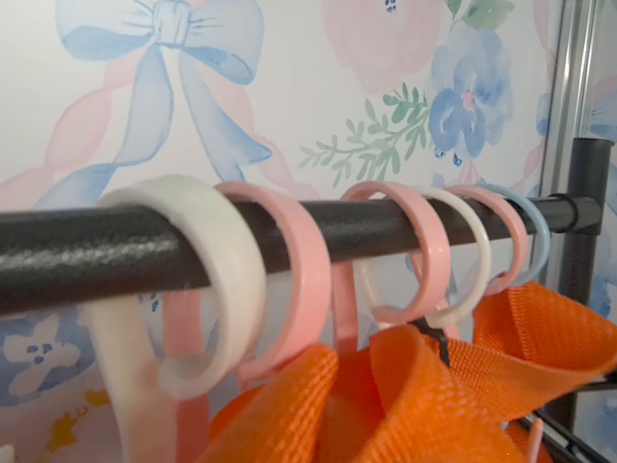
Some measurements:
please estimate depth for the surface at <580, 176>
Answer:
about 267 millimetres
Along the viewing direction, how far away is the surface at <592, 120>?
Answer:
about 603 millimetres
From where the camera is, is the surface at <190, 230> the more distant one compared to the surface at <19, 13>? Reply YES or NO.
Answer:
NO
